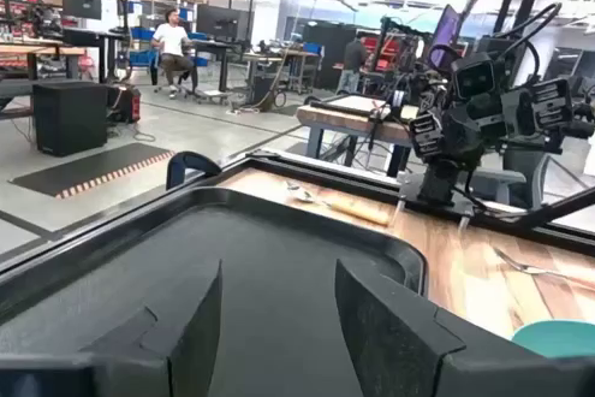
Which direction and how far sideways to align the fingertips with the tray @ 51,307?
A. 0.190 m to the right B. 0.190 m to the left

B. 0.190 m to the left

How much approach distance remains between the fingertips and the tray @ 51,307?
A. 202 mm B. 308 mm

A. 202 mm

